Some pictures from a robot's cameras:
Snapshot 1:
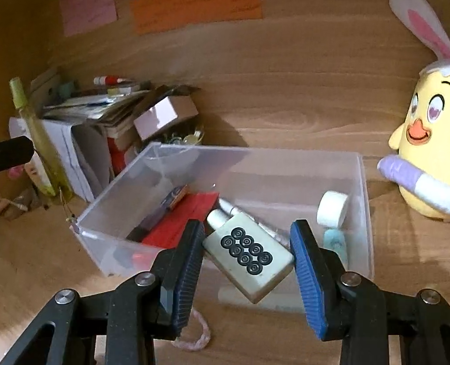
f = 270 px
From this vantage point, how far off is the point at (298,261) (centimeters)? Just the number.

10.0

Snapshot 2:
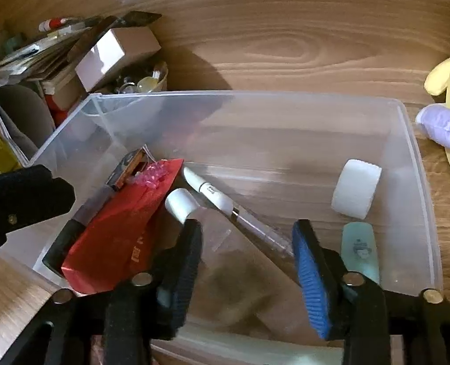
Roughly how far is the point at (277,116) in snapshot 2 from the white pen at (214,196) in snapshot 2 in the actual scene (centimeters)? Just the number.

7.3

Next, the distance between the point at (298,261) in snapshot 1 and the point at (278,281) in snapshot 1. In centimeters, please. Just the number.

1.2

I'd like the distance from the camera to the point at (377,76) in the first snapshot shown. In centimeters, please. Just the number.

30.3

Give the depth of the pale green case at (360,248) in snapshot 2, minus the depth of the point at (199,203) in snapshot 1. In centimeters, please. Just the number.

-17.8

